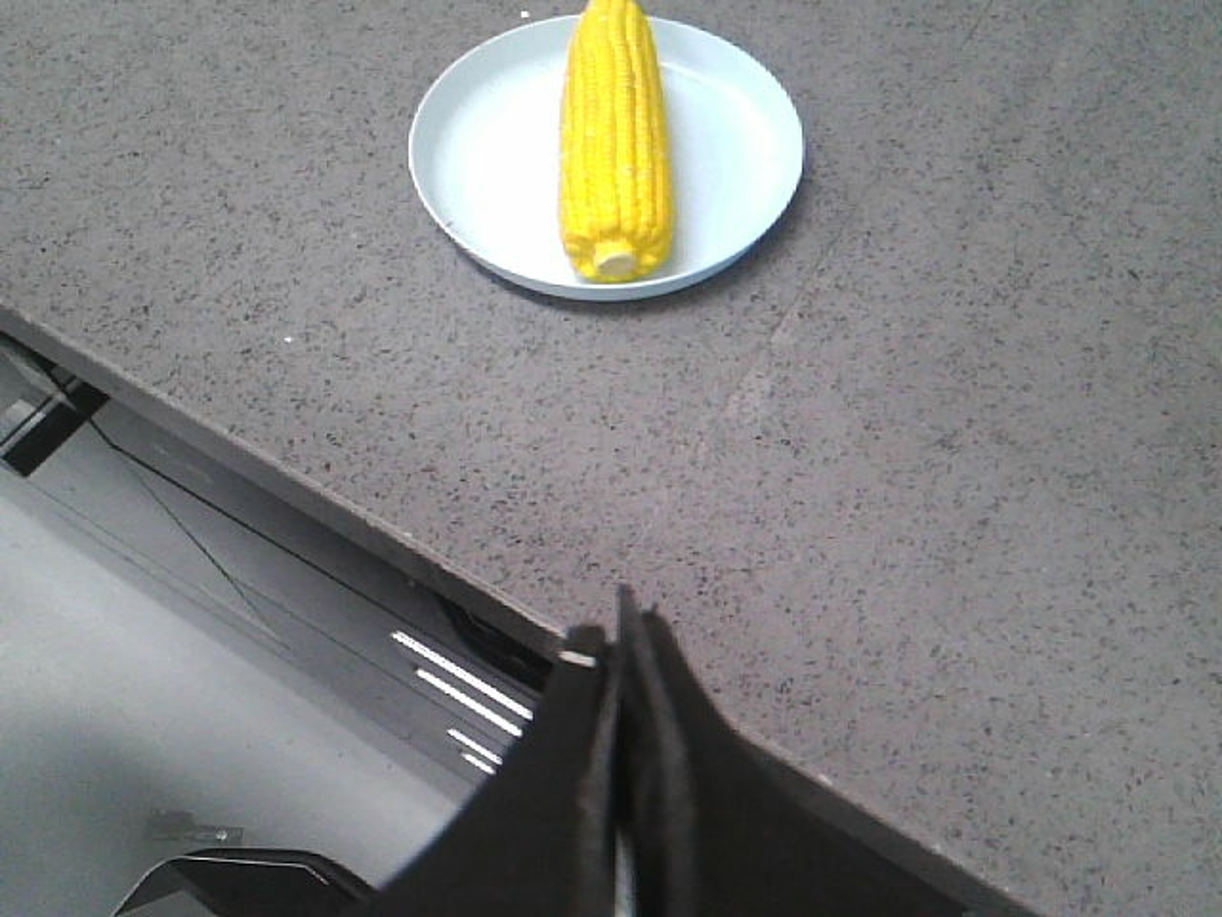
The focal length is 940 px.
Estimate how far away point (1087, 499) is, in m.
0.364
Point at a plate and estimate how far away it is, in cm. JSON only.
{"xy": [485, 128], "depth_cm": 47.0}
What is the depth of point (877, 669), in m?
0.329
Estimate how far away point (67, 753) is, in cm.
110.3
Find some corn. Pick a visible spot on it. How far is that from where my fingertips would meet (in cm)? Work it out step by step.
Where the fingertips would meet: pixel (629, 694), depth ≈ 11.7 cm
Corn: pixel (617, 199), depth ≈ 38.4 cm
Forward = object depth - fingertip depth = 38.4 - 11.7 = 26.7 cm
Right of the fingertips ≈ 0.2 cm
Down from the fingertips ≈ -12.8 cm
Straight-line distance = √(forward² + right² + down²) = √(26.7² + 0.2² + (-12.8)²) = 29.6 cm
